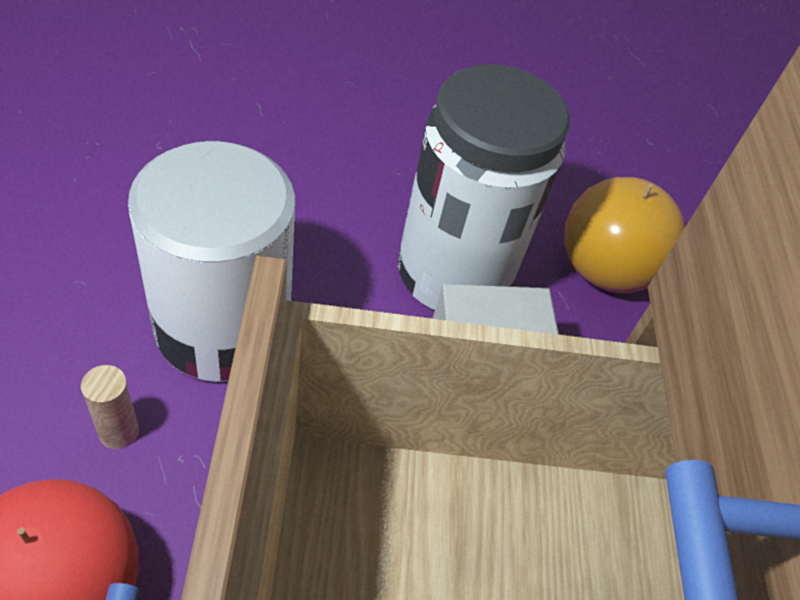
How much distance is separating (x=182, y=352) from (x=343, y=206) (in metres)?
0.158

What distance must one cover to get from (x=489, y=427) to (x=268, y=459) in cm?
13.6

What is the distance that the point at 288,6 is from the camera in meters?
0.637

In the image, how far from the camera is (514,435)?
39.2 centimetres

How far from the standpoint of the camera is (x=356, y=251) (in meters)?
0.497

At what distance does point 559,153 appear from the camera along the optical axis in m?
0.401

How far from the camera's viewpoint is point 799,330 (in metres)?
0.204

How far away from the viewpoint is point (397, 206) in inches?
20.65

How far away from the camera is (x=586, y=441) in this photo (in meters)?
0.392

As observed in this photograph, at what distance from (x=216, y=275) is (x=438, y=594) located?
0.177 metres

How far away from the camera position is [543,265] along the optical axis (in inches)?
20.12

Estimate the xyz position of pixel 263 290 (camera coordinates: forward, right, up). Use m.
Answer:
(0.298, -0.051, 0.004)

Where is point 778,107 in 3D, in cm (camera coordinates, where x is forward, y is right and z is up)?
(22.9, 10.8, 5.5)

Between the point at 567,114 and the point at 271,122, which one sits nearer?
the point at 567,114

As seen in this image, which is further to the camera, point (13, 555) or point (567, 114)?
point (567, 114)

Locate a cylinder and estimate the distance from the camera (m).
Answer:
[110, 406], 0.367 m

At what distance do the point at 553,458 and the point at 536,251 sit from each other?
6.15 inches

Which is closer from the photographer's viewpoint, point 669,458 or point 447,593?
point 447,593
